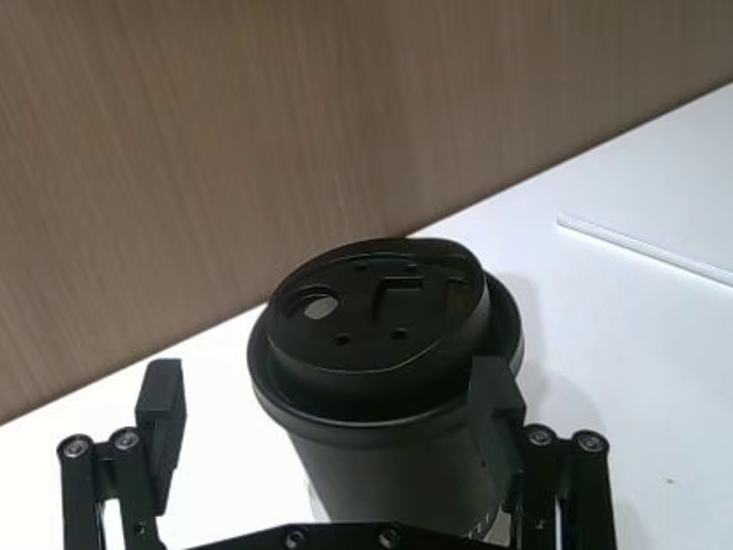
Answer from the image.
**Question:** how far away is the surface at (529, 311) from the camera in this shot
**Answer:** Roughly 38.1 cm.

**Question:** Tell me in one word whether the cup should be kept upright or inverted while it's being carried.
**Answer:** Upright

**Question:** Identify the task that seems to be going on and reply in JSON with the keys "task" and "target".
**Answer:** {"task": "grasping a cup with a gripper", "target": "black lidded cup"}

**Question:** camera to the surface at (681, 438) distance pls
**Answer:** Close to 29.8 cm.

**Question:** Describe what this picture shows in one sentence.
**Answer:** A black lidded cup stands on a white surface next to a wood-grain panel, with the two black fingers of a gripper in front of it and a thin white object lying off to the right.

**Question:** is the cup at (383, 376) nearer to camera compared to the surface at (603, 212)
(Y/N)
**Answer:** Y.

